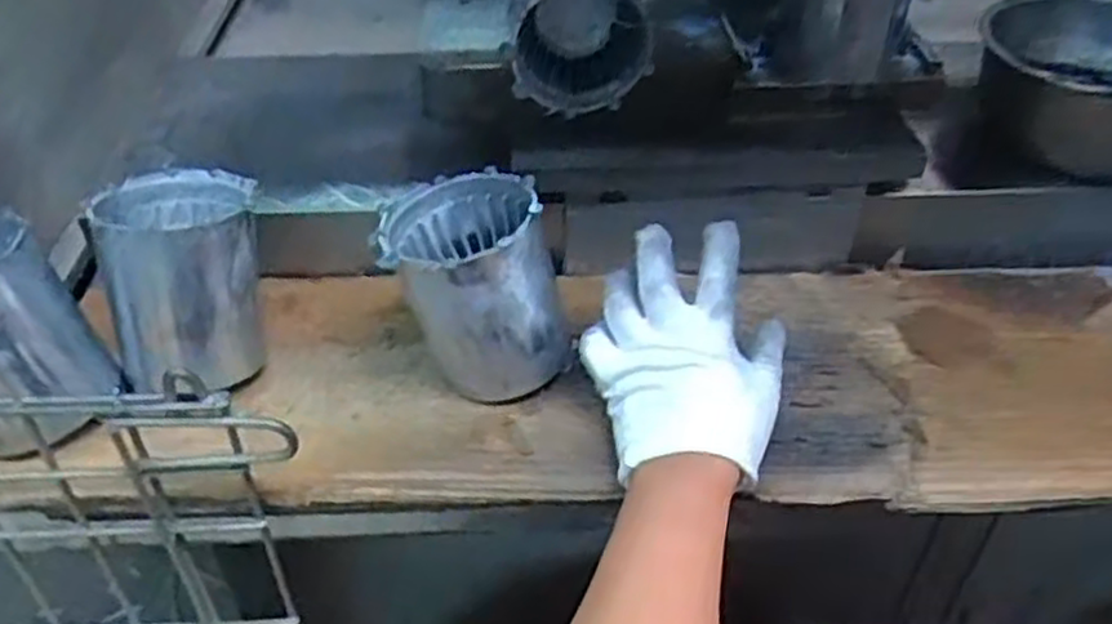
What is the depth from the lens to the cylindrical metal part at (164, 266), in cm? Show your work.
Opposite edges: (160, 171), (160, 392)
Physical size parallel to the image plane ≈ 14.0 cm
Size in the image = 392 - 171 = 221 px
Focal length ≈ 920 px
Depth = focal length × physical size / size in the image = 920 × 14.0 / 221 = 58.3 cm
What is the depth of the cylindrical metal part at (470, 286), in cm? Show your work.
Opposite edges: (446, 178), (495, 402)
Physical size parallel to the image plane ≈ 14.3 cm
Size in the image = √((495 - 446)² + (402 - 178)²) = 229 px
Depth = focal length × physical size / size in the image = 920 × 14.3 / 229 = 57.4 cm
